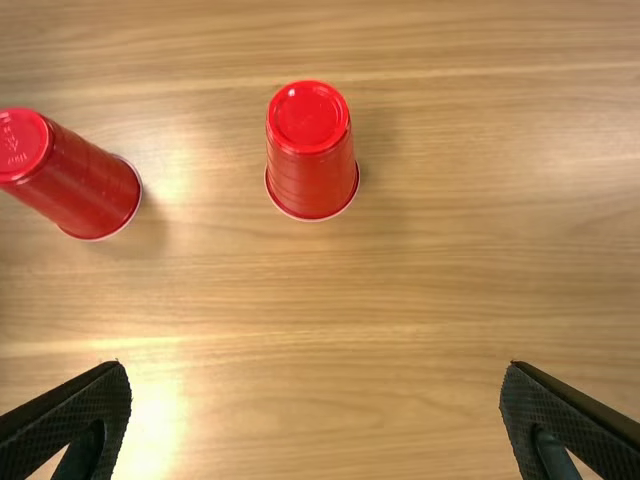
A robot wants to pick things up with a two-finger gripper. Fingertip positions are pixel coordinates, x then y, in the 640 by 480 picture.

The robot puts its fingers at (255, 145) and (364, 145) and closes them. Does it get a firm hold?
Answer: Yes

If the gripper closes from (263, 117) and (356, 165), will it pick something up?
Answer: Yes

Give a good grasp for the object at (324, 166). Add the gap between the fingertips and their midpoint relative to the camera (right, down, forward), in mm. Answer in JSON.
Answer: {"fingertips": [[255, 153], [364, 144]], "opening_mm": 88, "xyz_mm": [-3, -75, 314]}

